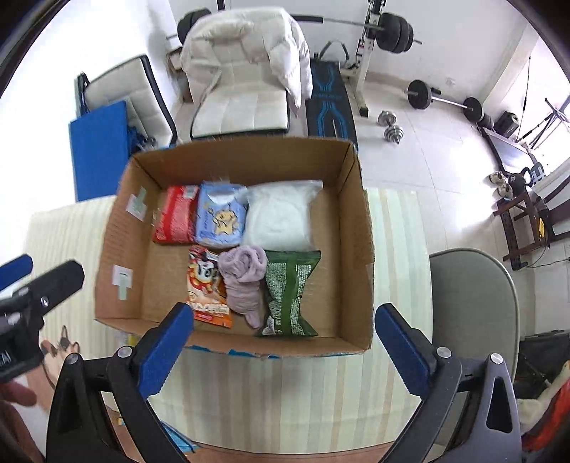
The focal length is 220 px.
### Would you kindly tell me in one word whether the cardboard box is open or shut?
Open

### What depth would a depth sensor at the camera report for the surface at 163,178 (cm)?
32.0 centimetres

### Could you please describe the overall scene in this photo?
An open cardboard box holding several colourful packets, a white bag and a pinkish-grey item sits on a striped table, with black and blue gripper parts at the edges of the view. Chairs stand around the table, one with a pale garment draped over it. Barbells and other exercise equipment are on the tiled floor behind.

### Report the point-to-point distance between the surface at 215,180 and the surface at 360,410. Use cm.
42.5 centimetres

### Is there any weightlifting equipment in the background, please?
Yes, there is.

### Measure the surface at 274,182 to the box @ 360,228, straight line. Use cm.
15.7 centimetres

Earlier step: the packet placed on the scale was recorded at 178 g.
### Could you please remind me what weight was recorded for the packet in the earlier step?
It was 178 g.

